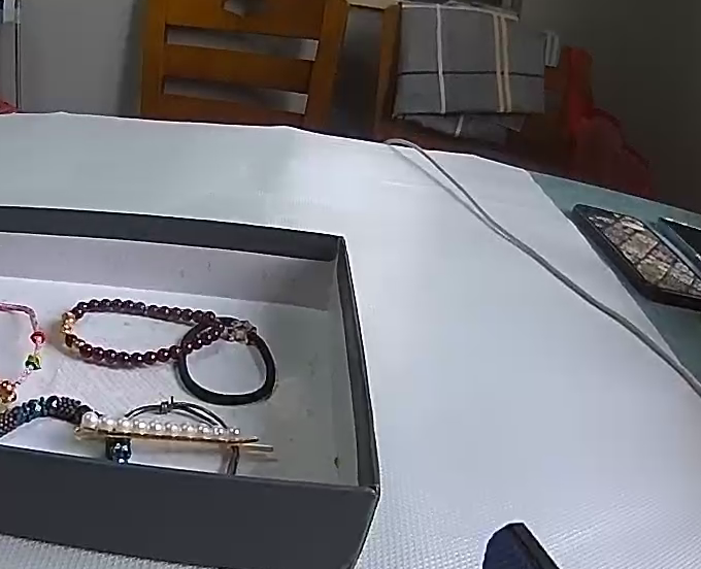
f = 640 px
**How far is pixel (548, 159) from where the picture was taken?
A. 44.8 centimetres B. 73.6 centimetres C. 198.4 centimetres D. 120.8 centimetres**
D

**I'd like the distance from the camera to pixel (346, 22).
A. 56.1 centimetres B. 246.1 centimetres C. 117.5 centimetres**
C

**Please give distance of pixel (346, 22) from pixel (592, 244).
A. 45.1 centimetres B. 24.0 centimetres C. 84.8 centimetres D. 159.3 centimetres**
C

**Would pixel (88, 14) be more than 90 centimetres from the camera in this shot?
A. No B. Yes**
B

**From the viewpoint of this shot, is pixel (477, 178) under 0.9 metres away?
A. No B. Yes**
B

